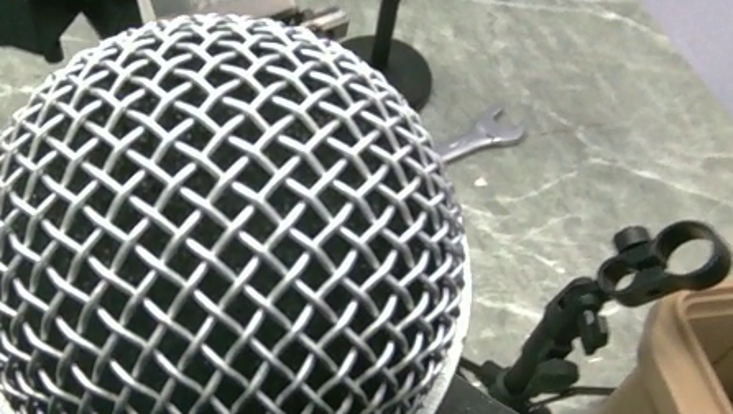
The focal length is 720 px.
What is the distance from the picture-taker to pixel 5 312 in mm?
67

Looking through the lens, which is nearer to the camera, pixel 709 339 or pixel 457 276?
pixel 457 276

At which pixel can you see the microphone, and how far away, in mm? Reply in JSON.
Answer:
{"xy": [217, 266], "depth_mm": 62}

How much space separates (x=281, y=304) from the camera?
0.063 meters

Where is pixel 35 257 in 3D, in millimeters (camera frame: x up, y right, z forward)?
(-5, -32, 65)

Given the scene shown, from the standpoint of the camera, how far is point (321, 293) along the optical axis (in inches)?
2.52

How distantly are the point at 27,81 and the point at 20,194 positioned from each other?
687 mm

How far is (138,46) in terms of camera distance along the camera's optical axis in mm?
73

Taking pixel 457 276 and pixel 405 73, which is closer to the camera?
pixel 457 276

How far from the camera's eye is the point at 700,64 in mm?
779

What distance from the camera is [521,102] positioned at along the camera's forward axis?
2.389ft

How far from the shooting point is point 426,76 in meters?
0.717

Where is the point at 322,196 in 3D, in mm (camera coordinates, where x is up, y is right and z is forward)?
(1, -4, 66)

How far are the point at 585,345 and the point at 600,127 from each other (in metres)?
0.398

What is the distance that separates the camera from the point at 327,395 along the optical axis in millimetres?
67

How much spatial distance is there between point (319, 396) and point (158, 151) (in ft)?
0.090

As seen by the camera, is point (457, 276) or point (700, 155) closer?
point (457, 276)
